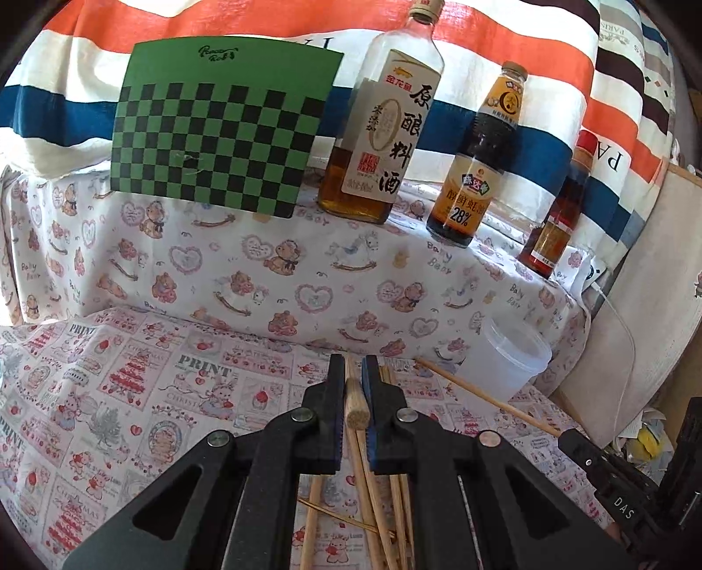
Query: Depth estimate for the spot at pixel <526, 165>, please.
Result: 22.5 centimetres
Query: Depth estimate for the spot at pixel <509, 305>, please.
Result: 29.8 centimetres
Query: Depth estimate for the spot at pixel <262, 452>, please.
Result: 5.9 centimetres
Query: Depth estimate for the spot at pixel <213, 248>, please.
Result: 21.8 centimetres
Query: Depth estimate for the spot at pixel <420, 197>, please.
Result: 33.0 centimetres
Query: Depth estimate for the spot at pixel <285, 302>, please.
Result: 25.6 centimetres
